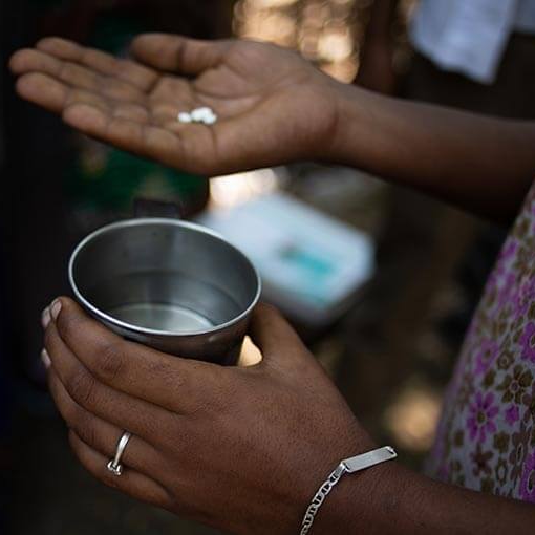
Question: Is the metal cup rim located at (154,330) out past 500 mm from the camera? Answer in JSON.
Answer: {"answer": false}

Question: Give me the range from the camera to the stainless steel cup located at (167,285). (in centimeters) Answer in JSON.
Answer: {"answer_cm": 44.3}

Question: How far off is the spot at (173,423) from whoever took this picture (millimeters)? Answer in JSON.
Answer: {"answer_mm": 352}

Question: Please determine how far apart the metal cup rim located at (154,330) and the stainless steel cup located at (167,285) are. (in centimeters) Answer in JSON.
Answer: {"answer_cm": 9.1}

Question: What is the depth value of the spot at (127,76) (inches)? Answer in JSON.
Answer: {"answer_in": 20.7}

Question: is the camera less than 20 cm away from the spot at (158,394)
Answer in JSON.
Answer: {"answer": false}

